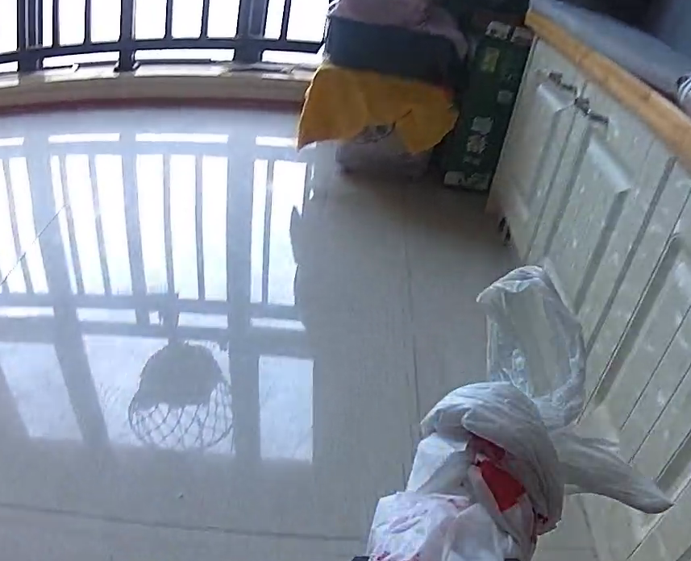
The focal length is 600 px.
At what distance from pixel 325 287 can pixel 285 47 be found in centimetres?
120.3

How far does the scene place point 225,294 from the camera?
3.523 ft

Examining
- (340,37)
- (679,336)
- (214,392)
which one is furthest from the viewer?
(340,37)

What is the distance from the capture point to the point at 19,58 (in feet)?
6.396

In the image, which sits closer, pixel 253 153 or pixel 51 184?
pixel 51 184

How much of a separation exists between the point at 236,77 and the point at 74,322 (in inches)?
47.64

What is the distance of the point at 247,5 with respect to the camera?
1.885m

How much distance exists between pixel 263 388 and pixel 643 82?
2.187 ft

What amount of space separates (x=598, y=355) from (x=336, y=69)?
0.941 m

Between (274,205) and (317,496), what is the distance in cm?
79.5

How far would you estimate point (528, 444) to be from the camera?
0.162m

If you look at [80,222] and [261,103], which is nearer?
[80,222]

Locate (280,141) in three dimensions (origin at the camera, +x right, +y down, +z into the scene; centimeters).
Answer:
(-19.2, -40.8, 171.8)

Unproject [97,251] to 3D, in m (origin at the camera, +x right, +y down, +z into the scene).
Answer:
(-0.508, -0.081, 1.169)

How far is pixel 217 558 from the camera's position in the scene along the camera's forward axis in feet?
2.093

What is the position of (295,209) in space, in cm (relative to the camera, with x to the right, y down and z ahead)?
(-11.5, -16.5, 136.8)

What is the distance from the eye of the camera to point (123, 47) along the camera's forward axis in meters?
1.927

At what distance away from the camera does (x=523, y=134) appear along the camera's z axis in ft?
3.965

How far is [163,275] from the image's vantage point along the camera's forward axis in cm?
111.4

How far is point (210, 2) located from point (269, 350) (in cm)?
146.0

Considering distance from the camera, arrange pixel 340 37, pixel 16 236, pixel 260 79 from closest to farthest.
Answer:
pixel 16 236 < pixel 340 37 < pixel 260 79

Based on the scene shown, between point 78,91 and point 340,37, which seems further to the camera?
point 78,91

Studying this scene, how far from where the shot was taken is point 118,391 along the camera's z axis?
0.852 m
